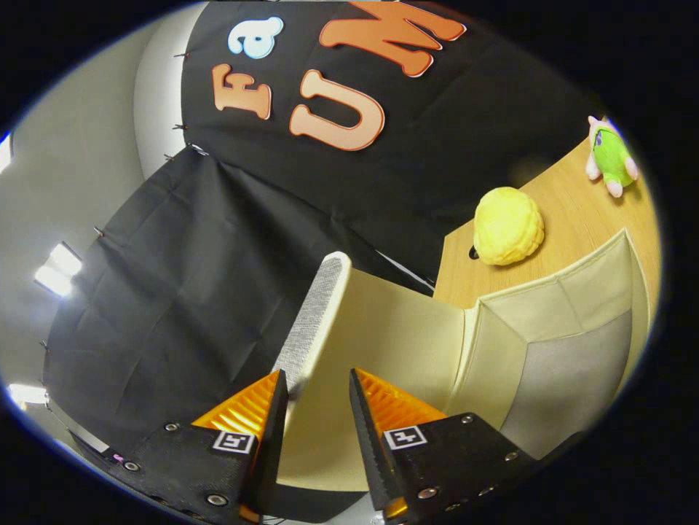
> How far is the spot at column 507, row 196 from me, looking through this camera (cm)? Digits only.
35.7
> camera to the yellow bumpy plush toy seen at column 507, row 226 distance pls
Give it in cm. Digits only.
34.3
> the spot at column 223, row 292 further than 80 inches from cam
No.
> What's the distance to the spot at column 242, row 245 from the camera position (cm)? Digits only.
85.2
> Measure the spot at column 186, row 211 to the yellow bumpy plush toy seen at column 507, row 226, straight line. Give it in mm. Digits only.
1167
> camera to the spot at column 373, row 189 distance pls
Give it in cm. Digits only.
77.7
